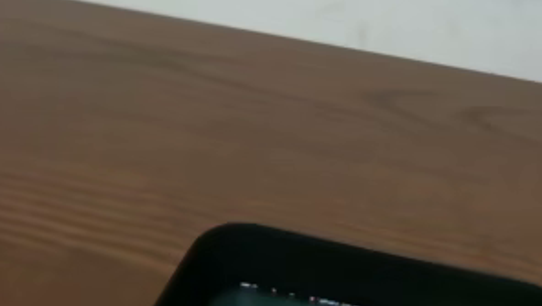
What's the range from the camera to the surface at (365,224) in centimeters? Digits only.
37.7
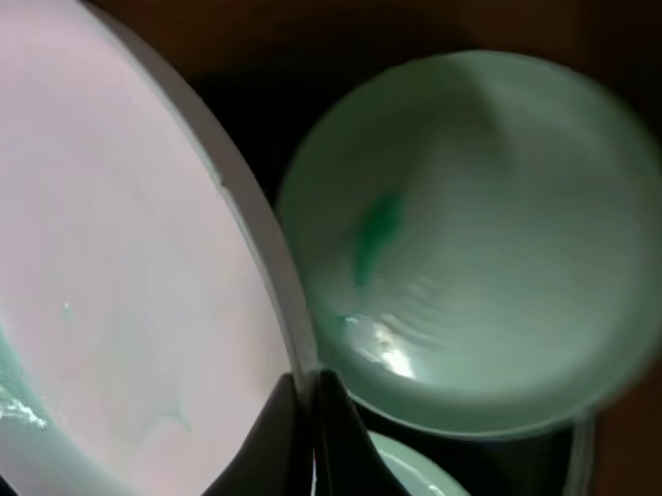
What's the range from the camera to the surface at (617,393) in centimeters? Digits only.
24.5
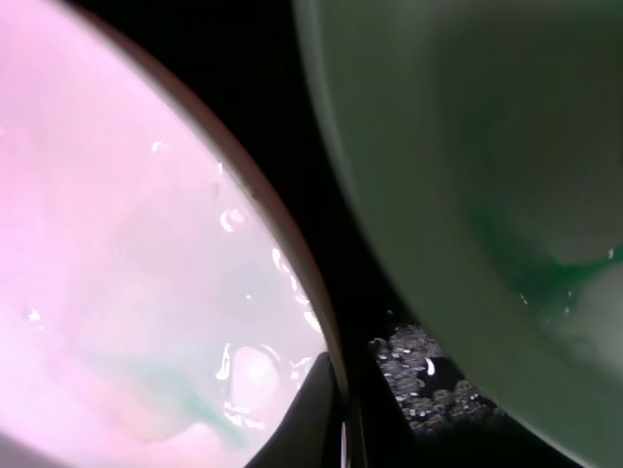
What's the range from the camera to the surface at (4,85) in centimeters? Digits only.
9.0
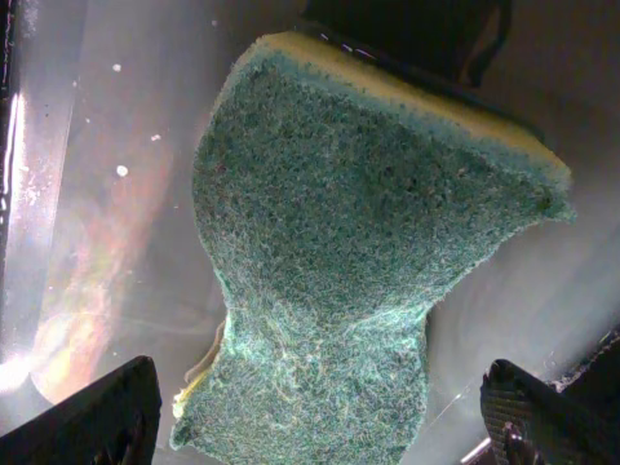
What's the range from the camera to the surface at (128,327) in centimeters? Digits only.
14.3
